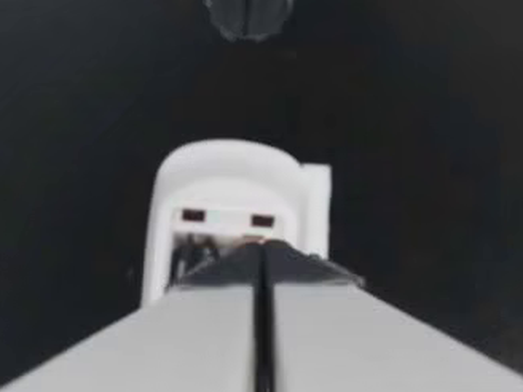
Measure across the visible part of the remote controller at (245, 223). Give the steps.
Real size ≈ 5.7 cm
Endpoints: (149, 219), (329, 228)
Apparent size = √((329 − 149)² + (228 − 219)²) = 180 px
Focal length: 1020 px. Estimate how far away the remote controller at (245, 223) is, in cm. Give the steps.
Depth = focal length × real size / apparent size = 1020 × 5.7 / 180 = 32.3 cm
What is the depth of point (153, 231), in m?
0.298
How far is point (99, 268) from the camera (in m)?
0.312
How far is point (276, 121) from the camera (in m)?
0.332
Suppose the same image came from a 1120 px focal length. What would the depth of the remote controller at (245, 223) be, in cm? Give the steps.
Depth = focal length × real size / apparent size = 1120 × 5.7 / 180 = 35.5 cm
